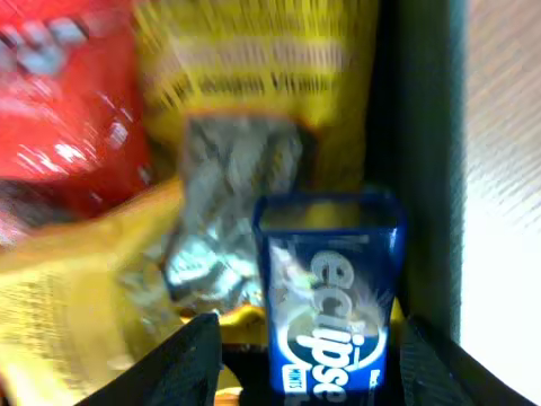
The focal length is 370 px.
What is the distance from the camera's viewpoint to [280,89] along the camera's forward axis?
10.6 cm

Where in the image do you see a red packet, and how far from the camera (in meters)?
[36,113], 0.113 meters

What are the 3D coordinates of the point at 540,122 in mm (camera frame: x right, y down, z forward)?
(105, -31, 132)

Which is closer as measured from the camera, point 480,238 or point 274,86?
point 274,86

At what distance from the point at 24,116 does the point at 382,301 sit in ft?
0.370

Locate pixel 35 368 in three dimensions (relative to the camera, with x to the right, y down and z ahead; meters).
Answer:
(-0.056, 0.040, 0.093)

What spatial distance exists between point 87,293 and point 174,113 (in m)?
0.057

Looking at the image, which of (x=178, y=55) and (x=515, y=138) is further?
(x=515, y=138)

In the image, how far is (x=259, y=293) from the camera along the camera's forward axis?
0.439 ft

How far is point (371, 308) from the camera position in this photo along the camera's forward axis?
8.7 cm

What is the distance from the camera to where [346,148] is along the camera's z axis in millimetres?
126

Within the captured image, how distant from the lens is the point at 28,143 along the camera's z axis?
0.376ft

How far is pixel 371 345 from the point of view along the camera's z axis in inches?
3.54

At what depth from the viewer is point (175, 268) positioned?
12.7 cm

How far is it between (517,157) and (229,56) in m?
0.117

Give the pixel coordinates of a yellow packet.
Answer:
(260, 68)

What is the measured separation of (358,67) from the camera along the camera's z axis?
112 mm

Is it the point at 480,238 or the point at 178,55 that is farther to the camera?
the point at 480,238
